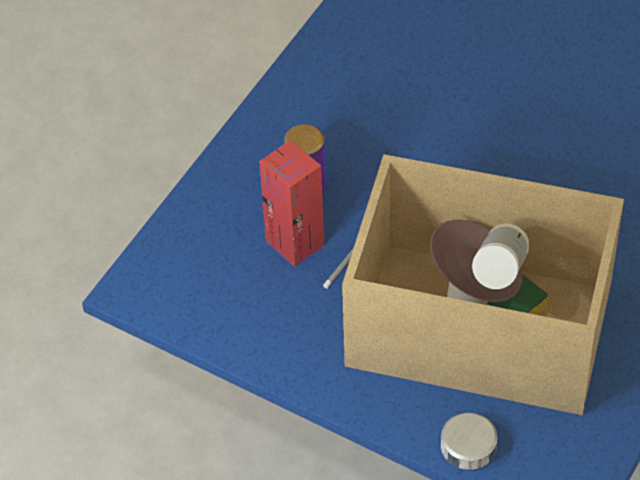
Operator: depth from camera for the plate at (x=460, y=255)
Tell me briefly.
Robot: Maybe 3.11 meters.
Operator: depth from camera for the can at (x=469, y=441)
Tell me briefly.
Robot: Maybe 3.00 meters.
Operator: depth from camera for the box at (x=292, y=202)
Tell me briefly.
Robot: Maybe 3.12 meters.
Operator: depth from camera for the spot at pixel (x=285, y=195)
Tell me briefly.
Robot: Maybe 3.12 meters.
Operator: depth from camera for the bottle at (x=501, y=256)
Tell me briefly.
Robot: Maybe 2.97 meters.
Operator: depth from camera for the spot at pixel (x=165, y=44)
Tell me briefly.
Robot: Maybe 4.40 meters.
